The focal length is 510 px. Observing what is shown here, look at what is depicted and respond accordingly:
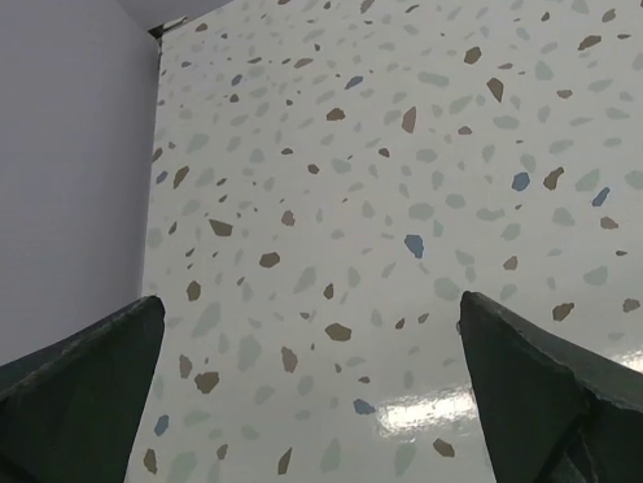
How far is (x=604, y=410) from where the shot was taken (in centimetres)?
7.2

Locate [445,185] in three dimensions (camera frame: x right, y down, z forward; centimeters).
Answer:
(9.5, -4.3, 38.3)

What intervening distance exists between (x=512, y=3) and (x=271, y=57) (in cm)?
24.7

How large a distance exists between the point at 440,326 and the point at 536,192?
4.59 inches

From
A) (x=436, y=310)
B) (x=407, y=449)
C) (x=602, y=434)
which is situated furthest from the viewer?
(x=436, y=310)

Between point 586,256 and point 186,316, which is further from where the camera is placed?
point 186,316

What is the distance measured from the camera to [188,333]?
0.426 metres

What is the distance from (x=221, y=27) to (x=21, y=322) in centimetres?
39.3

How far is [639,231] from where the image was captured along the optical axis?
31.1cm

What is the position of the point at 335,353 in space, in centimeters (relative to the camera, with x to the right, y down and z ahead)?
(1.0, 7.9, 36.4)

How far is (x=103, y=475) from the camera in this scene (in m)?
0.112

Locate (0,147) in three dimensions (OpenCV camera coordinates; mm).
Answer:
(-266, -78, 422)

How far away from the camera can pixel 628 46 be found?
36.6cm

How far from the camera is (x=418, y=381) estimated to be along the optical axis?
331 millimetres

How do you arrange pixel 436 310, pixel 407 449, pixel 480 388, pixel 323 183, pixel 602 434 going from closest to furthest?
pixel 602 434, pixel 480 388, pixel 407 449, pixel 436 310, pixel 323 183

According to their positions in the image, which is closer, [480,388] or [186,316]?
[480,388]

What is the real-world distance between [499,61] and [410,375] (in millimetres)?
265

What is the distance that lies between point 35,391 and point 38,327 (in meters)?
0.370

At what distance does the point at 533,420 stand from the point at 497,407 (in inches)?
0.82

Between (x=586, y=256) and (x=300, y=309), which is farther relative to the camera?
(x=300, y=309)

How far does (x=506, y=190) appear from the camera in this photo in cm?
36.0

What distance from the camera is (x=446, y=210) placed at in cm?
37.3

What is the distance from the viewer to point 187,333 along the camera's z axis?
427mm
